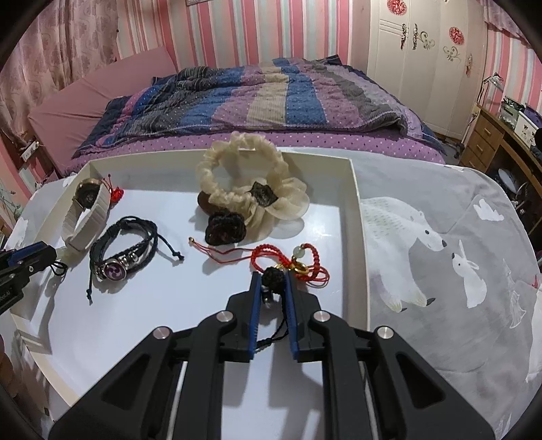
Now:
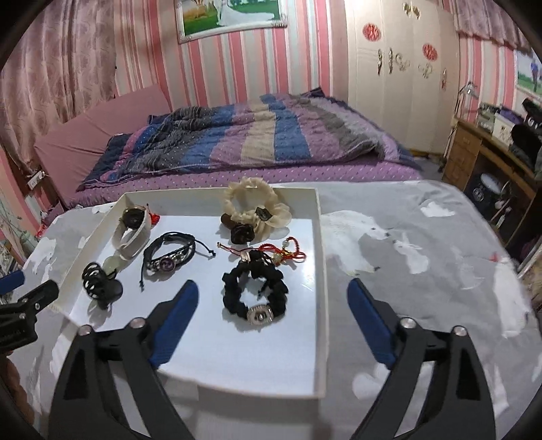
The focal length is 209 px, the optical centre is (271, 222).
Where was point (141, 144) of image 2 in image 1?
[141, 105]
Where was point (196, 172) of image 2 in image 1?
[196, 133]
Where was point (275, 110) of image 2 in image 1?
[289, 73]
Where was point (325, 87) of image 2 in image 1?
[342, 56]
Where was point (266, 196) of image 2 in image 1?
[270, 164]
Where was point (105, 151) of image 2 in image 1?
[103, 115]
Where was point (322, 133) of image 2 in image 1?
[339, 99]
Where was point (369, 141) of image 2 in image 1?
[393, 113]
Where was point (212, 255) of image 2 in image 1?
[179, 259]
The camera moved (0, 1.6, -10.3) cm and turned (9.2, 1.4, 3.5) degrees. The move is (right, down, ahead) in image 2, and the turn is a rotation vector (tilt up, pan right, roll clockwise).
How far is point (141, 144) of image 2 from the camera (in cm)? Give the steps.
Match in image 1: (141, 105)
Lens distortion: too large to triangulate
Depth by eye: about 124.8 cm
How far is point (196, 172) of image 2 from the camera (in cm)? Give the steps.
Match in image 1: (196, 133)
Lens distortion: too large to triangulate
Depth by eye: about 96.0 cm
